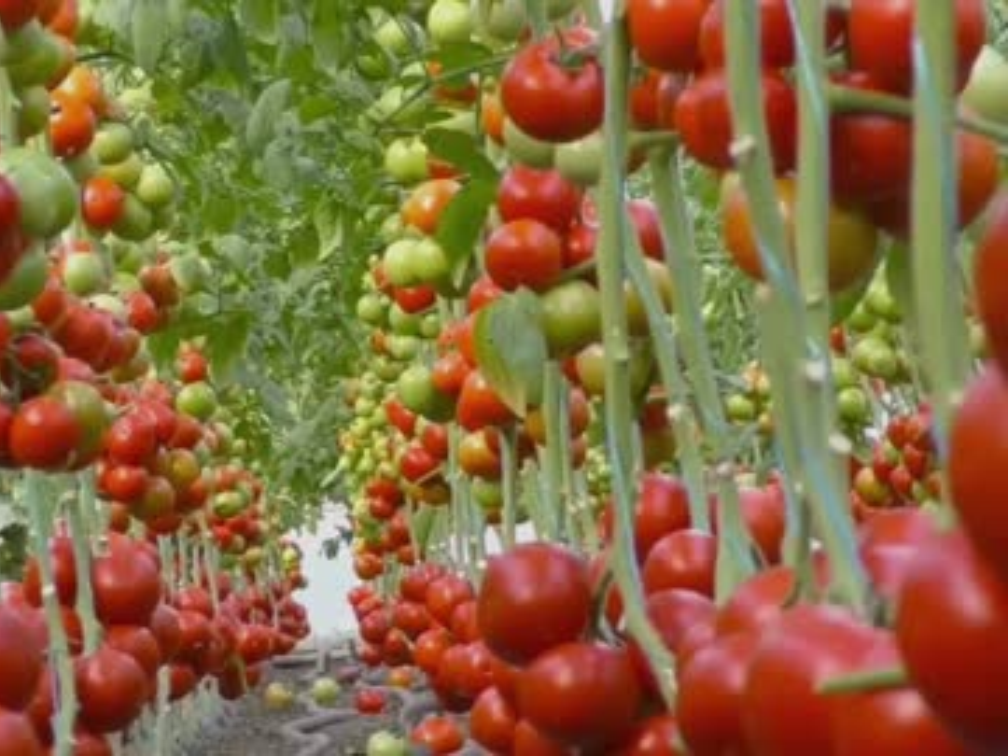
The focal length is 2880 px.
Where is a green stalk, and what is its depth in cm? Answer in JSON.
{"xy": [620, 354], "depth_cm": 157.3}
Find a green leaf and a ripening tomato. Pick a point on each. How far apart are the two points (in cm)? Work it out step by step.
Green leaf: pixel (511, 348), depth ~ 197.1 cm
Ripening tomato: pixel (838, 236), depth ~ 136.7 cm
Offset across the image ~ 12.8 cm
Depth offset = 197.1 - 136.7 = 60.4 cm
Distance = sqrt(offset across the image**2 + depth offset**2) = sqrt(12.8**2 + 60.4**2) = 61.7 cm
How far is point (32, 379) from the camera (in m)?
2.351
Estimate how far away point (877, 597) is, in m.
1.227
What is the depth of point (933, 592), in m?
1.050
